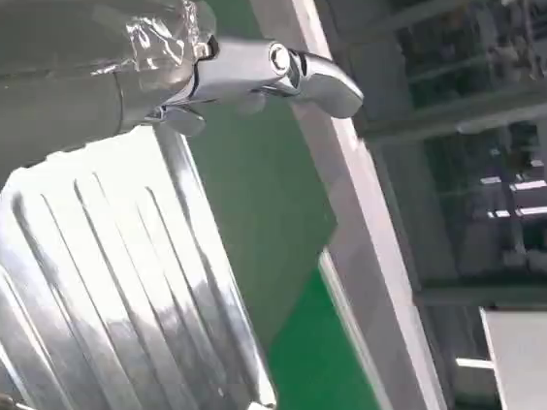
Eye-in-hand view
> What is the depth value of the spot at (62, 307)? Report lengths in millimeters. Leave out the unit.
255
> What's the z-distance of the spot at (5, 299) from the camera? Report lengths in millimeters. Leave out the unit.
232
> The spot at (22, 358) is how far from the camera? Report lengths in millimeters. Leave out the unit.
235
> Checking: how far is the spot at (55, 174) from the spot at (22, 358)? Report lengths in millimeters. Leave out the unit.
115
